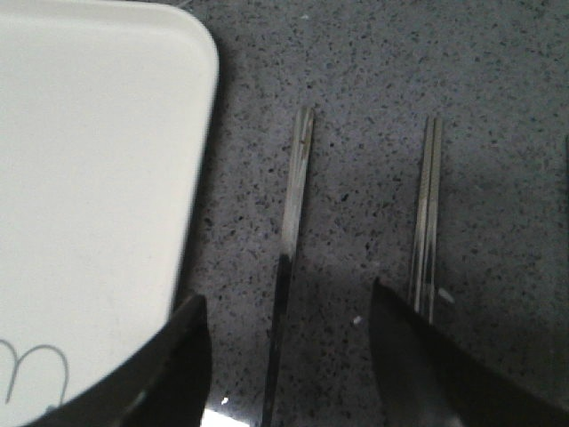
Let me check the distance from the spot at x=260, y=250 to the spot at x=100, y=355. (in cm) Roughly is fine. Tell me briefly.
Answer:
The 3D distance between the spot at x=260, y=250 and the spot at x=100, y=355 comes to 8 centimetres.
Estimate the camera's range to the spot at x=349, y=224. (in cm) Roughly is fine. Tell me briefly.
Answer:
From where the picture was taken, the spot at x=349, y=224 is about 19 centimetres away.
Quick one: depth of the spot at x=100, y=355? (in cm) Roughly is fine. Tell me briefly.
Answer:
The spot at x=100, y=355 has a depth from the camera of 18 centimetres.
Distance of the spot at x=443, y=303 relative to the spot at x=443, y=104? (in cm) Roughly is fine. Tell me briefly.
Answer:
The spot at x=443, y=104 and the spot at x=443, y=303 sit about 9 centimetres from each other.
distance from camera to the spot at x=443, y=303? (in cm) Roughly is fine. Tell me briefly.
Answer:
The spot at x=443, y=303 sits 18 centimetres from the camera.
